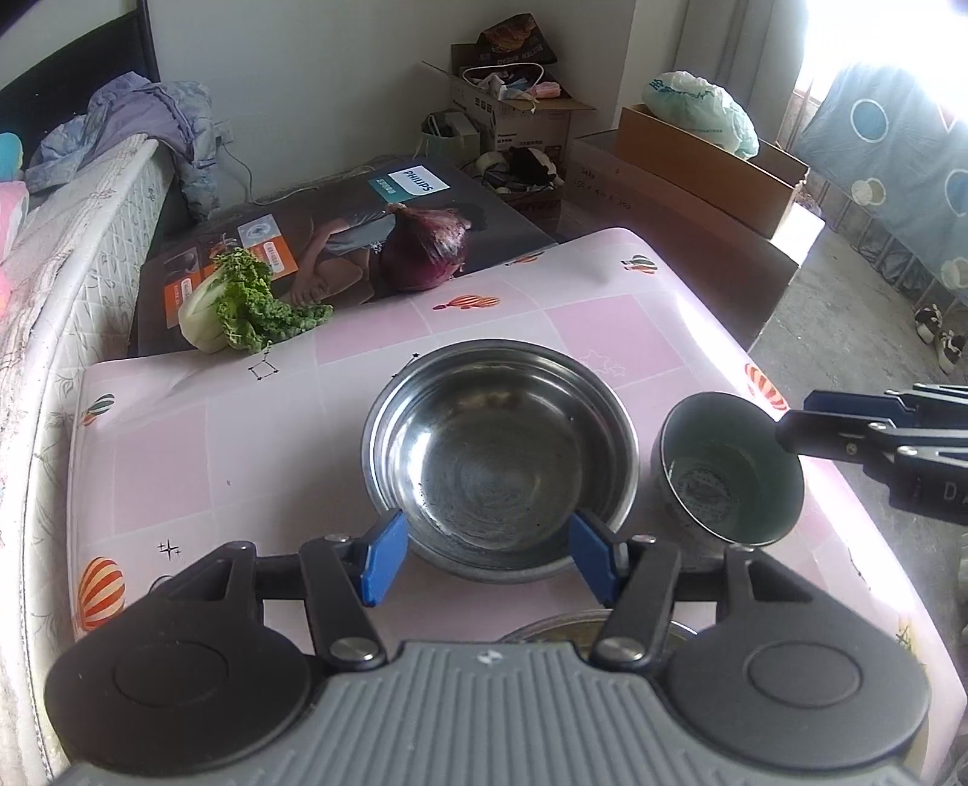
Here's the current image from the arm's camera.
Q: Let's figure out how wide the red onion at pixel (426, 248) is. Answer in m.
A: 0.089 m
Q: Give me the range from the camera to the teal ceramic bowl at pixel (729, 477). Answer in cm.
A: 30.0 cm
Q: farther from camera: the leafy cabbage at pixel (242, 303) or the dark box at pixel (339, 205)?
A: the dark box
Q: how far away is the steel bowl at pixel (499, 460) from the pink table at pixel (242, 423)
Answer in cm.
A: 20.3 cm
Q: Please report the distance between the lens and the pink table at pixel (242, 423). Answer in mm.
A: 320 mm
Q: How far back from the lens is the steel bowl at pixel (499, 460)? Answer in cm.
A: 31.2 cm
